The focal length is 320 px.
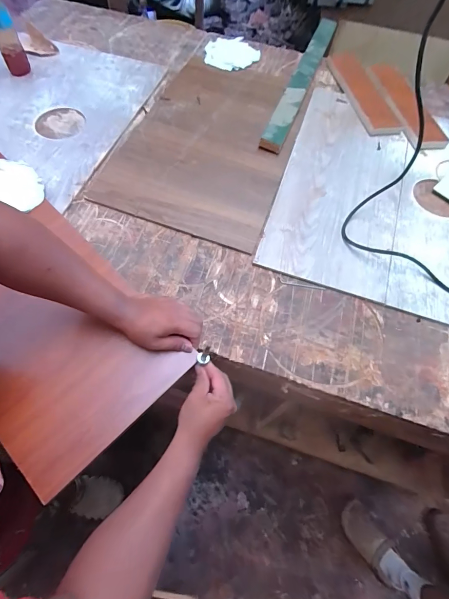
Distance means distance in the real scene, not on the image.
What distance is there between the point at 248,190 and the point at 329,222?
0.591 ft

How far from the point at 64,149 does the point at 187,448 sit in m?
0.68

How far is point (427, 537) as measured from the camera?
1173 millimetres

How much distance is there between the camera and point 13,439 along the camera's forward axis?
1.432 feet

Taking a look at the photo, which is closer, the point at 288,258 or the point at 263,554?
the point at 288,258

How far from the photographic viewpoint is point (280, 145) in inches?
29.87

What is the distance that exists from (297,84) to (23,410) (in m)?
0.96

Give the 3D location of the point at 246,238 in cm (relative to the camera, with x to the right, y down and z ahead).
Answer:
(4.0, -11.9, 63.8)

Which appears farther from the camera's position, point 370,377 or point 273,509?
point 273,509

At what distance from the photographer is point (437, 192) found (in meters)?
0.75

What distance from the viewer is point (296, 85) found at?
861mm

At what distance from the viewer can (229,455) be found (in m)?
1.22

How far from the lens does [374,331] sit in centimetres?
58.1

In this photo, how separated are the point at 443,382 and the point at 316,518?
2.881ft

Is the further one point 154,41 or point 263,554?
point 263,554

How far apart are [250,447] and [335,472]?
30.6cm

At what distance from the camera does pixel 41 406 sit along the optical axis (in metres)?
0.45

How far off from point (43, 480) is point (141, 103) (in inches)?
32.51

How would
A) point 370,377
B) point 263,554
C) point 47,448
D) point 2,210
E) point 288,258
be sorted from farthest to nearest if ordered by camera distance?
point 263,554 → point 288,258 → point 370,377 → point 47,448 → point 2,210

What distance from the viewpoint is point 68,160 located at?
2.274ft

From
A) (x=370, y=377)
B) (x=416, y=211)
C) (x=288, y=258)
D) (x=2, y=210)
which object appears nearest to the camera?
(x=2, y=210)

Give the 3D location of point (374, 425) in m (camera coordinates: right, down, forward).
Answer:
(0.264, 0.223, 0.593)

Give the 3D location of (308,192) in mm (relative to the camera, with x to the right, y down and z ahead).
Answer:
(177, -228, 707)
